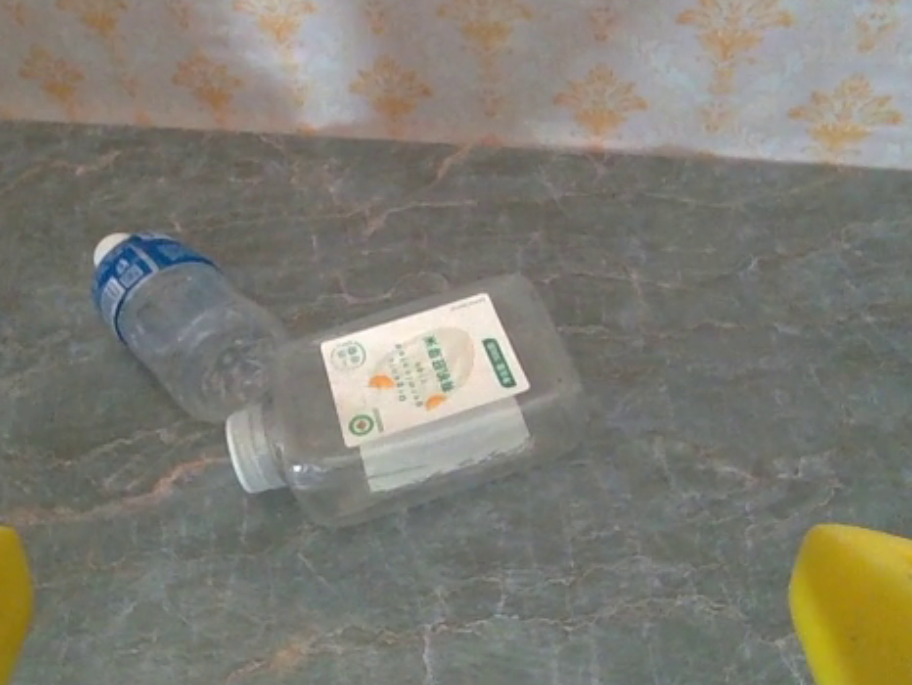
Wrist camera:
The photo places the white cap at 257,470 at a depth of 0.354 m.
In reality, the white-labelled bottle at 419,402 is 0.092 m wide.
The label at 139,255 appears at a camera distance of 0.419 m.
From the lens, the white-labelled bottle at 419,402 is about 0.347 m away.
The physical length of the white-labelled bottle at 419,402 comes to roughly 0.160 m.
